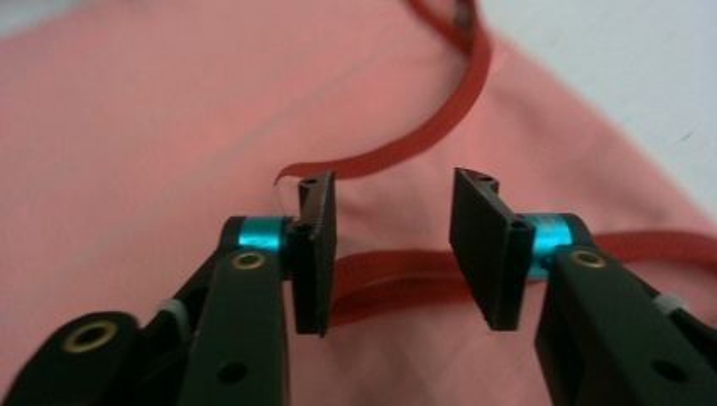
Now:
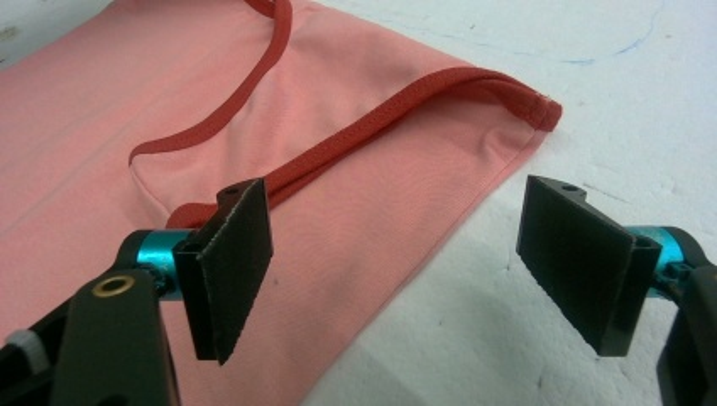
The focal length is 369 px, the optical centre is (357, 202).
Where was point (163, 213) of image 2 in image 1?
hidden
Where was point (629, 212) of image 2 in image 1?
out of view
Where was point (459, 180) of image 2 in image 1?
hidden
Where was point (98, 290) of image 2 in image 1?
on the gripper
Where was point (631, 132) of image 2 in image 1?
out of view
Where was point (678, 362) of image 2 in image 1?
on the gripper
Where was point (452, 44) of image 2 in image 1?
[660, 155]
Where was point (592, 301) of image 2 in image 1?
on the gripper
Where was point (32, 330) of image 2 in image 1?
on the gripper
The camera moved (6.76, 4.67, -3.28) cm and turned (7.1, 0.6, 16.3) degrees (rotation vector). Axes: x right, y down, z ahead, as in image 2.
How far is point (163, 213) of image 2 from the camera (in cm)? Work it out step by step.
In image 1: hidden, so can't triangulate
Depth by eye ≈ 14.3 cm
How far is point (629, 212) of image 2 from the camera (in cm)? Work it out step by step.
In image 1: out of view, so can't triangulate
Depth by eye ≈ 11.9 cm
